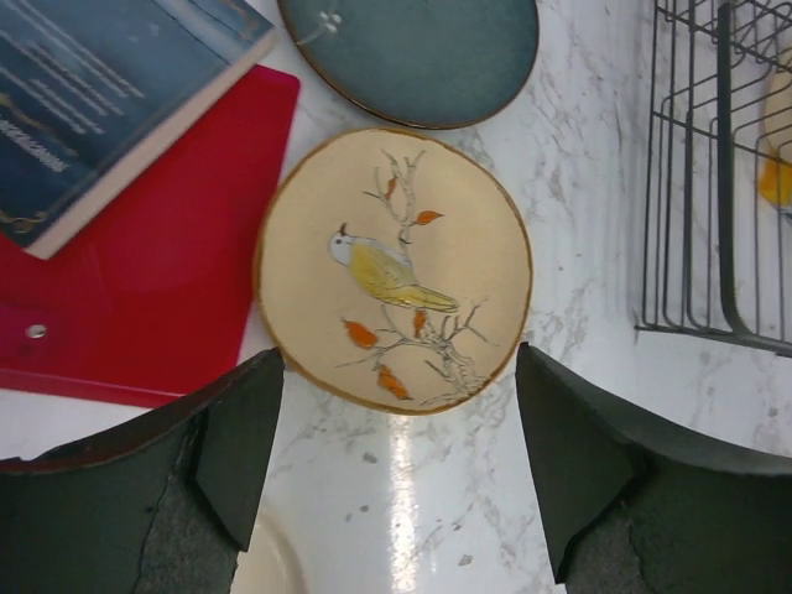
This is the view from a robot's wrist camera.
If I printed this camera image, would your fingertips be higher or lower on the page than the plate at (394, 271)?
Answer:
Lower.
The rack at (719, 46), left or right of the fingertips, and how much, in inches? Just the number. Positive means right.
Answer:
9.8
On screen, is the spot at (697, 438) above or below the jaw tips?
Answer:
Below.
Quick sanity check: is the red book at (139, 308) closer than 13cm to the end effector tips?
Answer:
No.
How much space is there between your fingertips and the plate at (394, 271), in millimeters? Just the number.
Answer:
201
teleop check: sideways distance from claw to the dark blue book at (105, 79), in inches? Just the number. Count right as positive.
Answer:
-7.1
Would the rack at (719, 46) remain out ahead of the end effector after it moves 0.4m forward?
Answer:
No.
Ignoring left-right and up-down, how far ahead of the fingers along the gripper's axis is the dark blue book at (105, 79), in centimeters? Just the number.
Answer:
21.2
